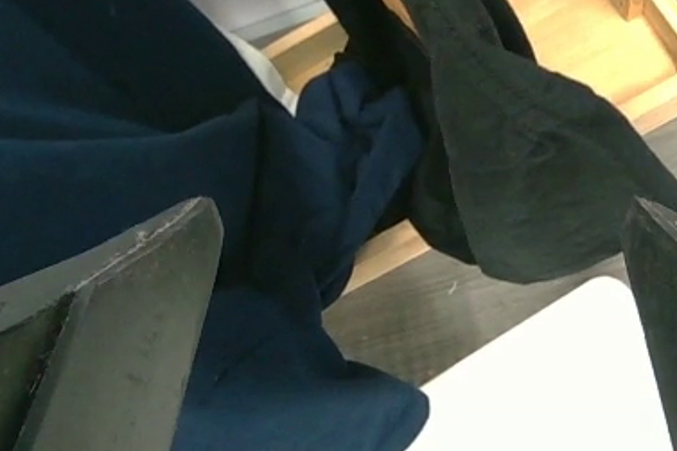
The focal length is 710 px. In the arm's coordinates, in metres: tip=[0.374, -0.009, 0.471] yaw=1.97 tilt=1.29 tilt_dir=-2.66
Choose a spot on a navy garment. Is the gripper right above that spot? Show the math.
Navy garment: pixel (52, 97)
Where the gripper would land: (580, 371)
Gap right in the picture ≈ -0.246 m
Gap up in the picture ≈ 0.123 m
Picture right, in the arm's axes = (cos(yaw), sin(yaw)) = (cos(1.97), sin(1.97)) = (-0.389, 0.921)
Picture up, in the arm's axes = (-sin(yaw), cos(yaw)) = (-0.921, -0.389)
Move = gap right * picture right + gap up * picture up = -0.246 * (-0.389, 0.921) + 0.123 * (-0.921, -0.389) = (-0.018, -0.274) m
New position = tip + move = (0.374, -0.009) + (-0.018, -0.274) = (0.356, -0.283) m
Distance to move = sqrt((-0.018)^2 + (-0.274)^2) = 0.275 m
Lined up (within 0.02 m)? 0.275 >= 0.02, so no
